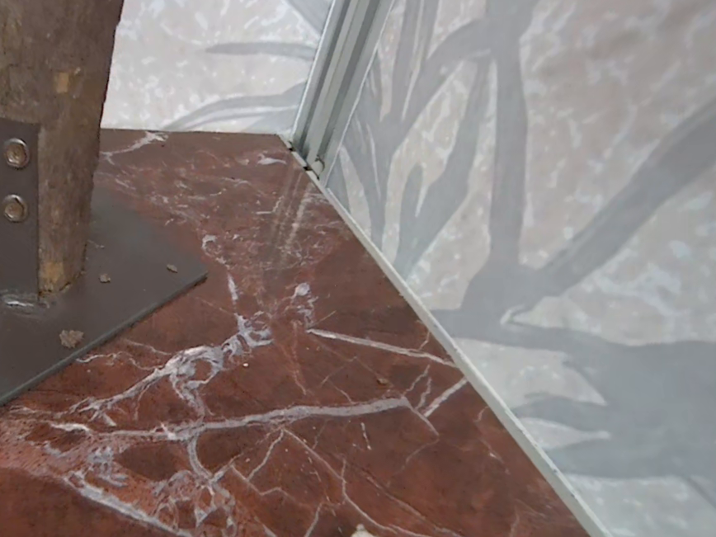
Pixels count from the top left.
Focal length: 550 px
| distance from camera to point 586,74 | 36.6 cm |
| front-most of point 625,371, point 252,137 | Point 625,371 |
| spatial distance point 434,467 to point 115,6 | 22.9 cm |
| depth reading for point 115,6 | 20.9 cm |
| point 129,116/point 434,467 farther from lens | Point 129,116 |
